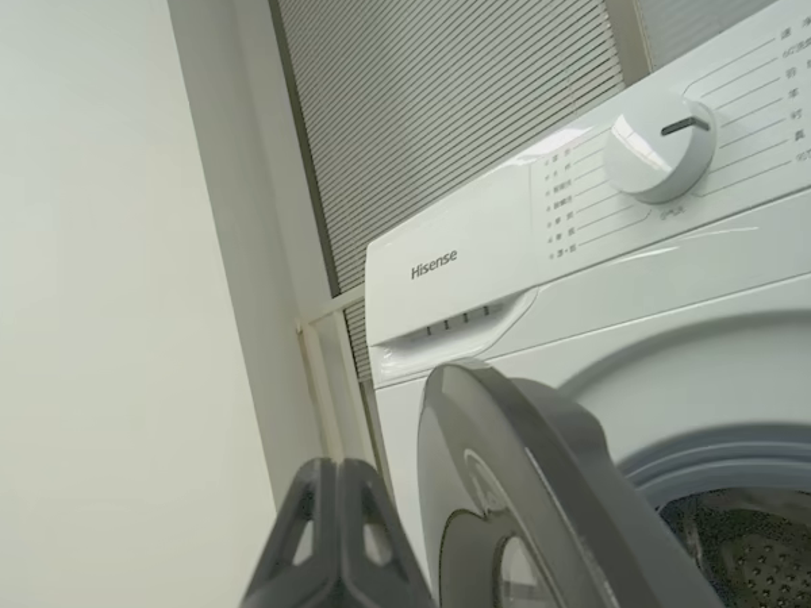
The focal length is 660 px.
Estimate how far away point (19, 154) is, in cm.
167.7
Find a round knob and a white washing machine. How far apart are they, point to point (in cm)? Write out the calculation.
Round knob: at (664, 126), depth ≈ 33.2 cm
White washing machine: at (779, 328), depth ≈ 31.6 cm
Gap across the image ≈ 11.4 cm
Depth gap = 33.2 - 31.6 = 1.6 cm
Total distance = √(gap across the image² + depth gap²) = √(11.4² + 1.6²) = 11.5 cm
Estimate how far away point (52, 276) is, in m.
1.693
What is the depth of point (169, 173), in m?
1.620
